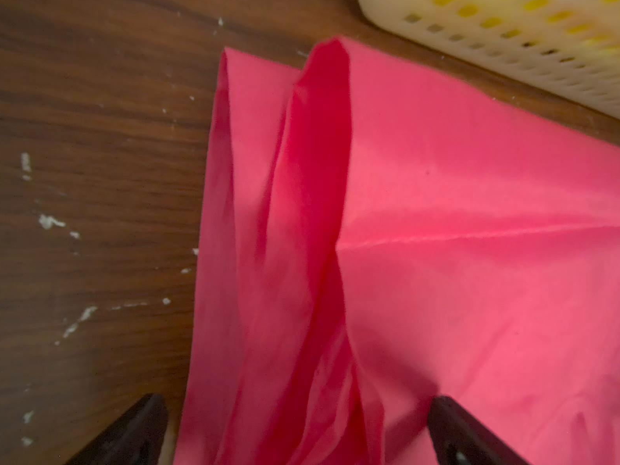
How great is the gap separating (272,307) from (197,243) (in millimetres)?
36

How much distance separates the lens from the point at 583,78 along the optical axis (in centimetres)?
13.3

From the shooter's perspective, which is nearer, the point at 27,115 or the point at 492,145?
the point at 27,115

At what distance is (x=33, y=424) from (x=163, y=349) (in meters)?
0.045

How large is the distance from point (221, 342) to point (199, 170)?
0.060 metres

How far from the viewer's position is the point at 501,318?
0.107m

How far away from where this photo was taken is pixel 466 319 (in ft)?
0.332

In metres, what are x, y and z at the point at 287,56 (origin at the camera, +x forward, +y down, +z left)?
(0.109, -0.065, 0.009)

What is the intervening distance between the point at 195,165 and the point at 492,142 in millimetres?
110

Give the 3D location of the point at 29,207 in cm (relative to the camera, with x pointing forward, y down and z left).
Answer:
(8.1, -0.8, 9.0)

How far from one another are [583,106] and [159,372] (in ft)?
0.883

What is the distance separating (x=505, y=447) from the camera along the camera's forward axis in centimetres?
6.6

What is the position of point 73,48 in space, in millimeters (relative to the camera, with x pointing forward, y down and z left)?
(85, -55, 76)

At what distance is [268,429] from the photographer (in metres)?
0.090

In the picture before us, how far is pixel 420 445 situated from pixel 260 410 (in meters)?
0.057

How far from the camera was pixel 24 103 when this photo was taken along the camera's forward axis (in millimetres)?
80

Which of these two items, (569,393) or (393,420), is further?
(569,393)

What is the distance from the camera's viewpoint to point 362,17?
119mm

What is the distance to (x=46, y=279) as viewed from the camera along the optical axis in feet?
0.268

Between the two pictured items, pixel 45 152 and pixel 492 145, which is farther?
pixel 492 145

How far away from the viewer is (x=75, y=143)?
8.5 cm
